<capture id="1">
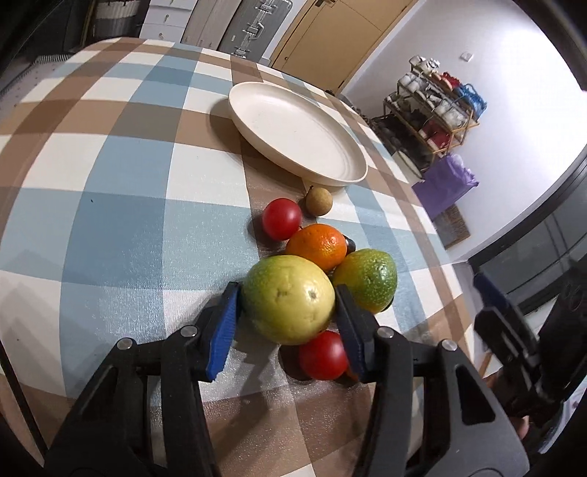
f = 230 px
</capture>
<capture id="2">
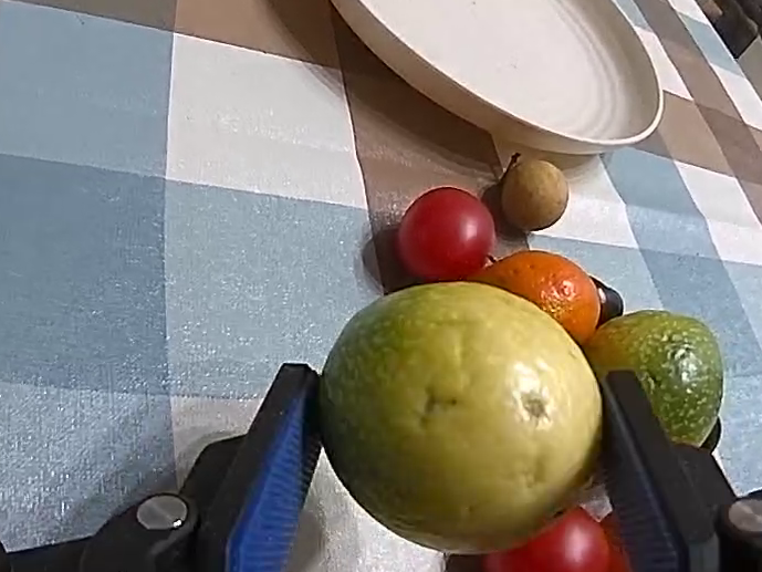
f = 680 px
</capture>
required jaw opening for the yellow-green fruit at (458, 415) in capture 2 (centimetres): 4.7
